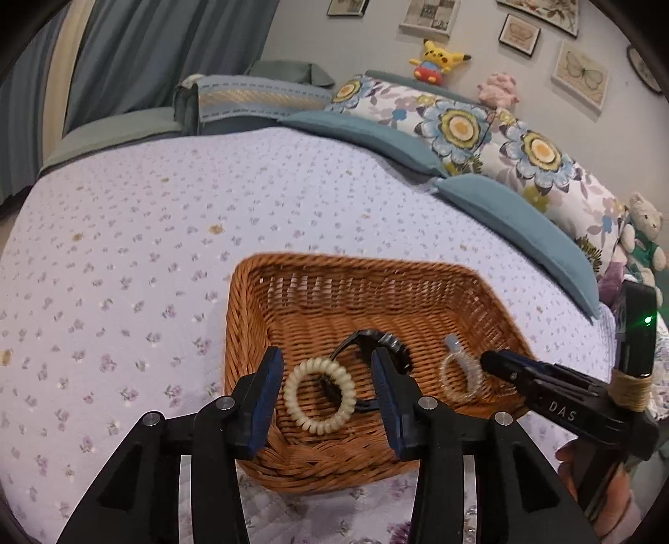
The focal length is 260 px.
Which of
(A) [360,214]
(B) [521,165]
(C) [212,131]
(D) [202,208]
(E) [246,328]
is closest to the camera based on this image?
(E) [246,328]

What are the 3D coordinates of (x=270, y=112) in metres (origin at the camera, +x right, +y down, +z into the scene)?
(-0.239, -0.703, 0.853)

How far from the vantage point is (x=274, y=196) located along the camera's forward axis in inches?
17.26

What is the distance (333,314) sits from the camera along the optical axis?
0.26 meters

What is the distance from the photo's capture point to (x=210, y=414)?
0.225ft

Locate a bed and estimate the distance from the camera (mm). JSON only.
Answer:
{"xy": [126, 251], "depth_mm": 246}

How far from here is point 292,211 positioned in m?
0.41

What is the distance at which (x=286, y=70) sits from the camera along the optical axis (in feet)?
4.14

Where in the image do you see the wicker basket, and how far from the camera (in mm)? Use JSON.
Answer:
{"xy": [318, 268], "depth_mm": 239}

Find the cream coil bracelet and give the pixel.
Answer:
(320, 392)

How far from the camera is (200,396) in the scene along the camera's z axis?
16.8 centimetres

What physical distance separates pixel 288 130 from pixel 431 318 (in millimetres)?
887

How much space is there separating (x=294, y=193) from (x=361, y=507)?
18.79 inches

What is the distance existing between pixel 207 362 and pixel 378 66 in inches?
62.58

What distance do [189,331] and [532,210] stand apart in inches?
33.71

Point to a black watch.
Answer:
(376,341)

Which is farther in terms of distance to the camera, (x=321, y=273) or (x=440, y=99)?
(x=440, y=99)

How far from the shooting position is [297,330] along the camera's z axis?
9.35 inches

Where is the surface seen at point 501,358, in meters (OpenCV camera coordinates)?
(0.141, 0.059, 0.171)

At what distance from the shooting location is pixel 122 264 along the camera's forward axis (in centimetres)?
23.1
